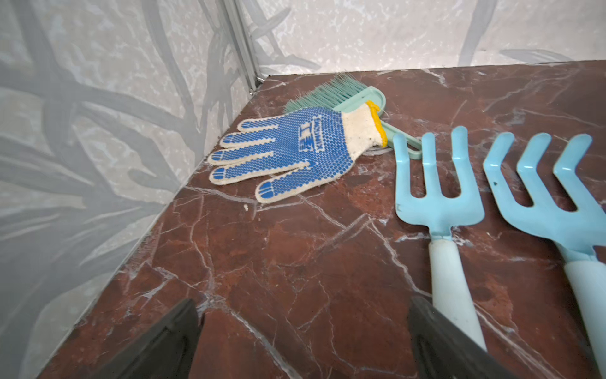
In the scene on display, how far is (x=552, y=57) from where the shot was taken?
30.8cm

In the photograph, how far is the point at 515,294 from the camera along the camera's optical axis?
14.0 centimetres

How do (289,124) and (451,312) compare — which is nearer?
(451,312)

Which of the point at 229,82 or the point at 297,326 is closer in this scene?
the point at 297,326

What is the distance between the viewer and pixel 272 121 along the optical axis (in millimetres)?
304

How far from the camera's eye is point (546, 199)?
0.555ft

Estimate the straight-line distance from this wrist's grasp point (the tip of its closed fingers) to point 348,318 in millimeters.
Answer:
71

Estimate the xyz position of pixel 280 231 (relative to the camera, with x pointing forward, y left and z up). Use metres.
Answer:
(0.201, 0.020, -0.038)

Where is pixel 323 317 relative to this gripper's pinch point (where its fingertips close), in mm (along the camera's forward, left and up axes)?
(56, -15, -36)

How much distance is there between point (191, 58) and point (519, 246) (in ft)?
1.457

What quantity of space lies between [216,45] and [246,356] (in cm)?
42.8

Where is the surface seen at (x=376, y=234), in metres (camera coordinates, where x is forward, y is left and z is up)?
(0.182, -0.064, -0.037)

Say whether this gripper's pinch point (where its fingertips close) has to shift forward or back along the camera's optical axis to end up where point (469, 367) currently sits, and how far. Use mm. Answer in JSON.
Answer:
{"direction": "back", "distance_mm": 36}

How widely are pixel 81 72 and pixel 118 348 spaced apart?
24.7 cm

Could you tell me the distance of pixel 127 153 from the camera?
263 millimetres

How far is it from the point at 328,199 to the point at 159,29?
309mm

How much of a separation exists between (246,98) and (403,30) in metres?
0.317

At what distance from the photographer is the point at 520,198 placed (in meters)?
0.179

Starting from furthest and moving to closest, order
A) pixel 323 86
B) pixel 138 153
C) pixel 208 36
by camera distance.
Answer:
pixel 208 36 > pixel 323 86 > pixel 138 153

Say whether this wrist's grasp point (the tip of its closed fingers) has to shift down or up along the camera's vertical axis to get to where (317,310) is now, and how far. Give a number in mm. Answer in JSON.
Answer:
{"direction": "down", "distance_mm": 33}

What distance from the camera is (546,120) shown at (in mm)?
228

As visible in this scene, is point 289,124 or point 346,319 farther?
point 289,124

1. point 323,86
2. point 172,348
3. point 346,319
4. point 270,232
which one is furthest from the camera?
point 323,86

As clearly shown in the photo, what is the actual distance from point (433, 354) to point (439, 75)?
0.362 metres

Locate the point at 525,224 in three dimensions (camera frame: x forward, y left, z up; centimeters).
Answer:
(15.7, -16.6, -2.5)

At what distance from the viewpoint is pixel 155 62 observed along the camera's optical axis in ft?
0.929

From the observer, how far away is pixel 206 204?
23.8 cm
